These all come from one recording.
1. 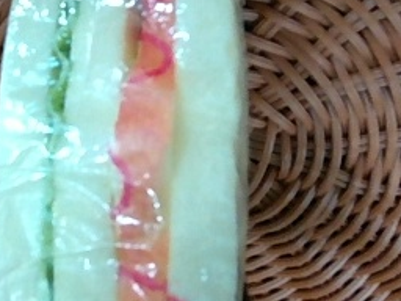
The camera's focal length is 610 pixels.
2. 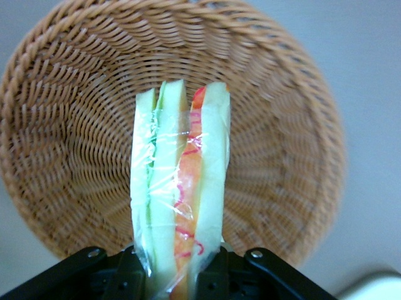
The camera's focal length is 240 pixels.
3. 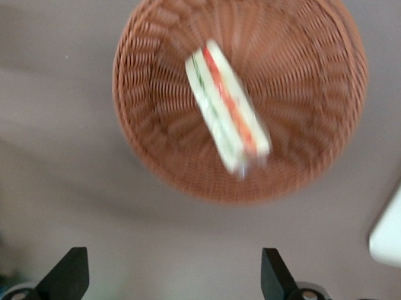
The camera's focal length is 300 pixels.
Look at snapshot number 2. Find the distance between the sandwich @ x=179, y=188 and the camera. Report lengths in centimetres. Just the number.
11
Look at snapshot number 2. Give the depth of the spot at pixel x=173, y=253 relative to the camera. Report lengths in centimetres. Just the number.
10
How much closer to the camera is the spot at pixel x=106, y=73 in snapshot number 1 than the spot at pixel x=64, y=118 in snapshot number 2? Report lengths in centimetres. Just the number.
12
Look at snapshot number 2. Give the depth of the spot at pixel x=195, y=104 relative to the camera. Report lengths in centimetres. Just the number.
12
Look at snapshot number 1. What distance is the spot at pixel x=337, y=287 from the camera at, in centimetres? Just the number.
20
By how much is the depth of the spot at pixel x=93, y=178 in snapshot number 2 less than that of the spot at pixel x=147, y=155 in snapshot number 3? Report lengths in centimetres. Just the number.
14
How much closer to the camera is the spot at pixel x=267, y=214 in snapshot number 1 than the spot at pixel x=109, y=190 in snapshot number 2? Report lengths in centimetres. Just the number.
7
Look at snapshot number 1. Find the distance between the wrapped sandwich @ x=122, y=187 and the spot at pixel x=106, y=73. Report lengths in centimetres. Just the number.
2
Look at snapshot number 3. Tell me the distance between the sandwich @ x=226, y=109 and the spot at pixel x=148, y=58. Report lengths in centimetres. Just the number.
13
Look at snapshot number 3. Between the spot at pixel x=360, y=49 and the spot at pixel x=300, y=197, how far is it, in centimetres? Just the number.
23
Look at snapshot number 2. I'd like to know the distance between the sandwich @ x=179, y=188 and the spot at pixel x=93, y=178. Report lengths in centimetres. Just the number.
18
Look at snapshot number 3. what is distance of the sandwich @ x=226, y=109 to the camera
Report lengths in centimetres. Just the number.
31
